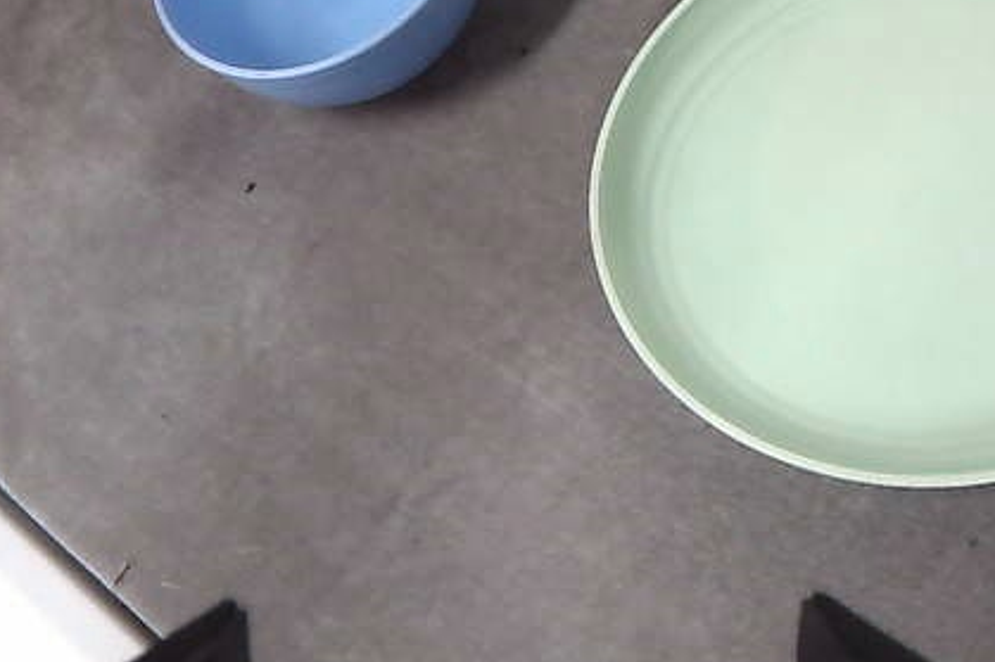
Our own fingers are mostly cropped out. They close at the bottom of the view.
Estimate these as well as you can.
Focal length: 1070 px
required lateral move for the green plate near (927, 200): Right.
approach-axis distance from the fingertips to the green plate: 23.9 centimetres.
